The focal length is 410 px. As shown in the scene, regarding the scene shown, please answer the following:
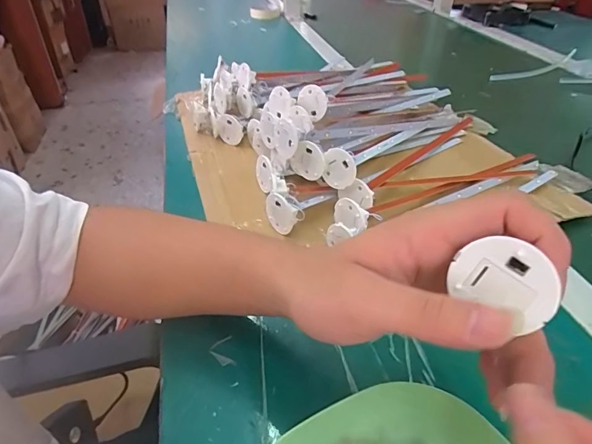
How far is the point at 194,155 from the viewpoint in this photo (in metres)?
0.517

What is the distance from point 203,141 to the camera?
54.5cm

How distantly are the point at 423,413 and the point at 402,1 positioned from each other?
4.821ft

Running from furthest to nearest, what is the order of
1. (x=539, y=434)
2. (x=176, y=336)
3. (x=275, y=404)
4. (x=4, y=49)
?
(x=4, y=49) > (x=176, y=336) > (x=275, y=404) > (x=539, y=434)

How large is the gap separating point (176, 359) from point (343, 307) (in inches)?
6.49

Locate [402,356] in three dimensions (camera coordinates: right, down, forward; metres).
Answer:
(0.073, 0.092, 0.281)

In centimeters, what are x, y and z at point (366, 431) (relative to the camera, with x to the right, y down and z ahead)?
(4.0, 12.0, 23.5)

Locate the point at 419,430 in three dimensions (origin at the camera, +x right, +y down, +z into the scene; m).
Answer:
(0.070, 0.118, 0.233)

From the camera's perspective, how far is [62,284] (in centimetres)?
30.8

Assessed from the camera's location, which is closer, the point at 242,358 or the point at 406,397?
the point at 406,397

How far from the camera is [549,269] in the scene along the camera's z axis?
148 mm

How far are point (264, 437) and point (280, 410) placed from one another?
0.061 ft

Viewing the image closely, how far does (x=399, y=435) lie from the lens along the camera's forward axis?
0.234m

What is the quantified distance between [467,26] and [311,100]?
889 mm

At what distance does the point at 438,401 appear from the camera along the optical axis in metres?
0.232

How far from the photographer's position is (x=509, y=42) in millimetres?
979

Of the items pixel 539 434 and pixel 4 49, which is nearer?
pixel 539 434

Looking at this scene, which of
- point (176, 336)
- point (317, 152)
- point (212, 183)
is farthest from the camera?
point (212, 183)

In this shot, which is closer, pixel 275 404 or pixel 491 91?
pixel 275 404

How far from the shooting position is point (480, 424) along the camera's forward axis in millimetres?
221

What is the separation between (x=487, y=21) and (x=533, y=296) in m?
1.157

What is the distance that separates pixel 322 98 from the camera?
17.51 inches

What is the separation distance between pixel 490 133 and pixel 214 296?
18.68 inches
